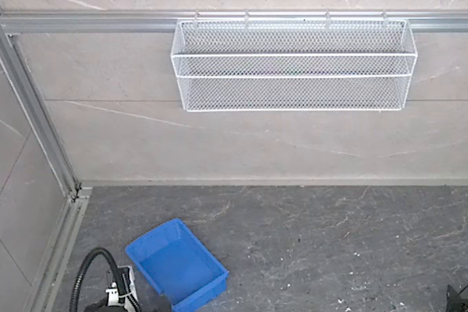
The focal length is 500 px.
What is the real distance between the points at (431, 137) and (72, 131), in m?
0.84
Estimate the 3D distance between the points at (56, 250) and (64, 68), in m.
0.41
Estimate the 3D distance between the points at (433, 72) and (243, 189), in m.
0.51
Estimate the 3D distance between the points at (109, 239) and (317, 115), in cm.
54.8
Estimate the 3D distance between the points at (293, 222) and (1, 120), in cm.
63.8
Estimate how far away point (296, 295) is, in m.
1.04
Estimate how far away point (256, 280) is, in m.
1.06
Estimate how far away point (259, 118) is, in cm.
113.3
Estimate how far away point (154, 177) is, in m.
1.26
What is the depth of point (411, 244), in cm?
112.2
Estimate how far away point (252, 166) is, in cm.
124.0
